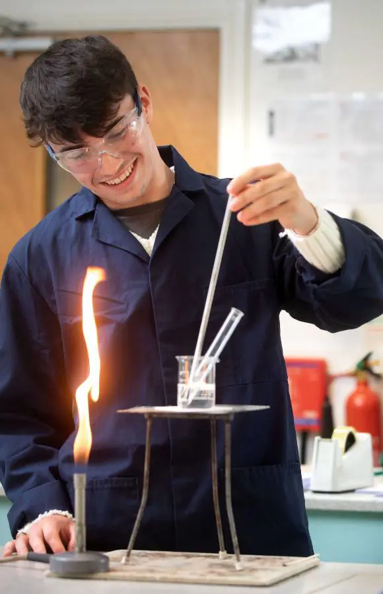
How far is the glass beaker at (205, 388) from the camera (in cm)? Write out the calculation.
Edges: (192, 356), (193, 407)
Physical size ≈ 7.1 cm
Apparent size = √((193 − 192)² + (407 − 356)²) = 51 px
Focal length ≈ 1520 px
Distance = focal length × physical size / apparent size = 1520 × 7.1 / 51 = 211.6 cm
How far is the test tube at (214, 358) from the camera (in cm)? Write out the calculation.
Edges: (242, 311), (186, 404)
Physical size ≈ 15.6 cm
Apparent size = √((242 − 186)² + (404 − 311)²) = 109 px
Distance = focal length × physical size / apparent size = 1520 × 15.6 / 109 = 217.5 cm
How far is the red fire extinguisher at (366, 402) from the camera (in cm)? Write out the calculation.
Edges: (370, 352), (375, 466)
Physical size ≈ 29.6 cm
Apparent size = √((375 − 370)² + (466 − 352)²) = 114 px
Distance = focal length × physical size / apparent size = 1520 × 29.6 / 114 = 394.7 cm
